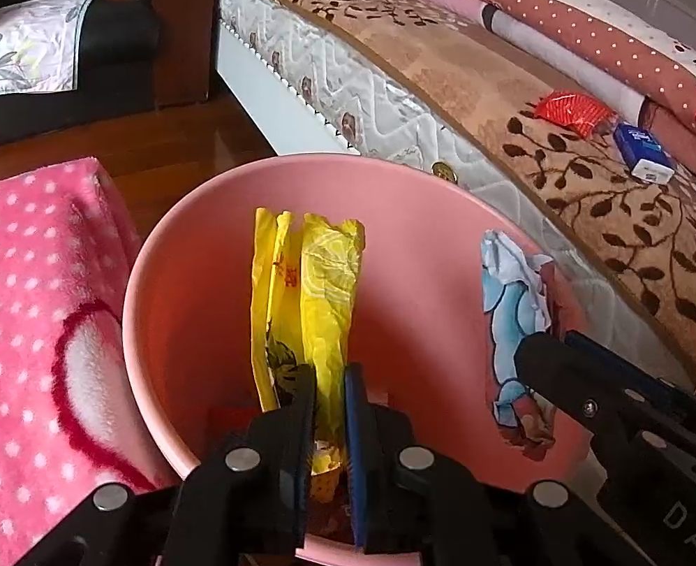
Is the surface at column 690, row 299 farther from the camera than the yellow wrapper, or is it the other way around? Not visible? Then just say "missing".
The surface at column 690, row 299.
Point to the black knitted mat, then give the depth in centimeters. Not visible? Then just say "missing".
missing
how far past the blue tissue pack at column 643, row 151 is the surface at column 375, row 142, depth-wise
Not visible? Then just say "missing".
25.8 centimeters.
